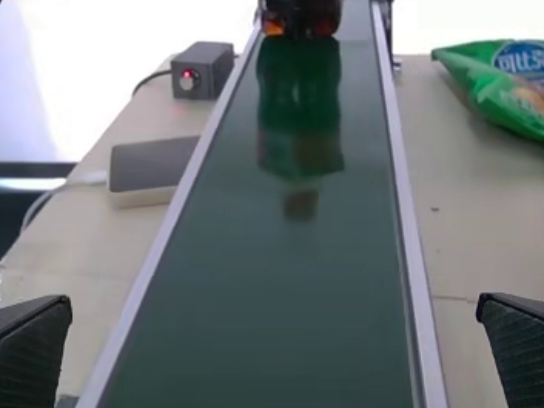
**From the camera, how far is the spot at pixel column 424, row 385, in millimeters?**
I'd estimate 160mm.

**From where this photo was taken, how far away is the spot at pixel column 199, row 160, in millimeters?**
Depth: 276mm.

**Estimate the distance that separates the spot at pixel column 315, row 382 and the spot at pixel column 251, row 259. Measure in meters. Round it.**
About 0.06m apart.

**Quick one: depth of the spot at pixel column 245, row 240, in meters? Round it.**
It's about 0.22m away.

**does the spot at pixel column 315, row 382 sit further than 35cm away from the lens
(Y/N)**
N

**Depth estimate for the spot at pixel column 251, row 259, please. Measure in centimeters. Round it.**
Close to 21cm.

